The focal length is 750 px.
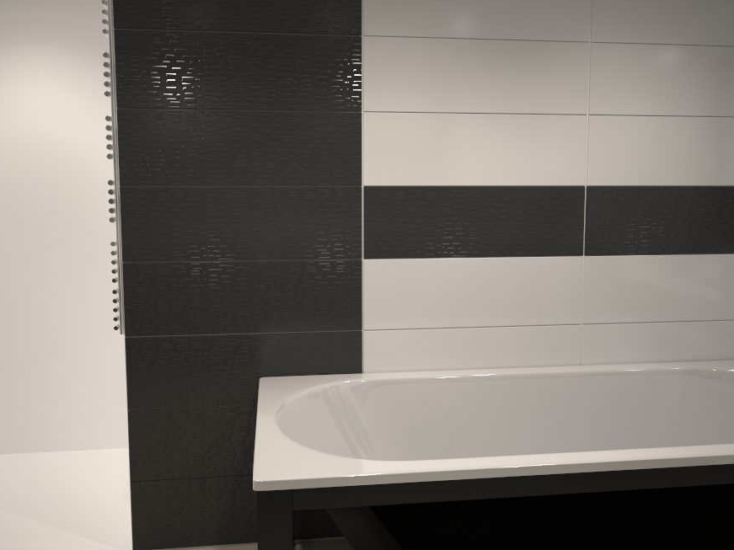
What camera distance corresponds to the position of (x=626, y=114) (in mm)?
2939

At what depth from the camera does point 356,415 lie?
111 inches

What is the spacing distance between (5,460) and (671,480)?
328cm

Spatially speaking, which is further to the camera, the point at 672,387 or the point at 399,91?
the point at 672,387

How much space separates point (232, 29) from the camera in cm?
271

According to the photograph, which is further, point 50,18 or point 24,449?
point 24,449

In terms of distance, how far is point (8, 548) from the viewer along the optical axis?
2969 millimetres

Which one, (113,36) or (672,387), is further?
(672,387)

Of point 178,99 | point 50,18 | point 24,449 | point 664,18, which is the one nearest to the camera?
point 178,99

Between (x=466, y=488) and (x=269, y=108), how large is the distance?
1.55 meters

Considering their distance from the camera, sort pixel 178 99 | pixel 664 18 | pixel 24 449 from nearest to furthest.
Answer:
1. pixel 178 99
2. pixel 664 18
3. pixel 24 449

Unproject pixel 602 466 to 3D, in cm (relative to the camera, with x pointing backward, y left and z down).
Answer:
(-201, -63, 51)

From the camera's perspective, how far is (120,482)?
3606 mm

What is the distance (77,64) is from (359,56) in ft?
5.78

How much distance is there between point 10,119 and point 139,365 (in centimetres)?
175

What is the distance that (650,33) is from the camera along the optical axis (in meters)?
2.91

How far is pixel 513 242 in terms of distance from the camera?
9.67 ft

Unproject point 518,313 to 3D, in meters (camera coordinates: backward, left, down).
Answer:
(-2.99, -0.61, 0.16)

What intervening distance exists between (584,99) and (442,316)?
1.02 m

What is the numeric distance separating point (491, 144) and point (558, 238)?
1.53 ft

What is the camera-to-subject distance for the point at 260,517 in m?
1.92

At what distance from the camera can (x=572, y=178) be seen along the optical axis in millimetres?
2945

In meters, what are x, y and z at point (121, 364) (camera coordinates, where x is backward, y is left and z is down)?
(-4.00, 1.30, 0.47)
